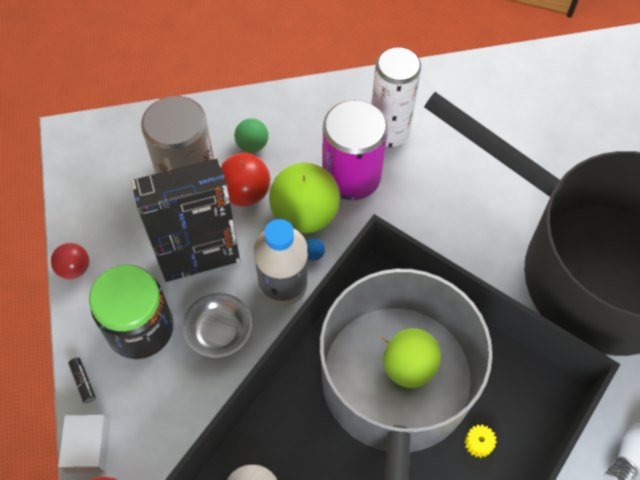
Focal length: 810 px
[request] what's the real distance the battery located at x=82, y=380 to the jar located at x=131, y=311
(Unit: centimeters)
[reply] 11.3 cm
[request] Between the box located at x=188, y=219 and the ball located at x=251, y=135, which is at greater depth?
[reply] the ball
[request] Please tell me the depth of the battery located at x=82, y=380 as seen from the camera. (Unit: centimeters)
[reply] 86.6 cm
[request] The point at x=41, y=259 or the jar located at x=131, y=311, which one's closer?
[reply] the jar located at x=131, y=311
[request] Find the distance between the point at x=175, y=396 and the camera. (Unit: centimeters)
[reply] 87.3 cm
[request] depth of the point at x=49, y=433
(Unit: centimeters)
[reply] 159.6 cm
